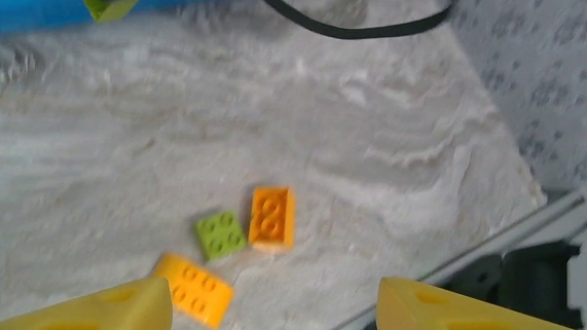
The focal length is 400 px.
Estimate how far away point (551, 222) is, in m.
0.507
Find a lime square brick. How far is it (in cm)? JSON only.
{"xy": [219, 232], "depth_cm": 31.4}
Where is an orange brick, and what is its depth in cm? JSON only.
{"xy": [270, 215], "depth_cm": 33.2}
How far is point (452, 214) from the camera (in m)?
0.444
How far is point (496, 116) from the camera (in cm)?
54.2
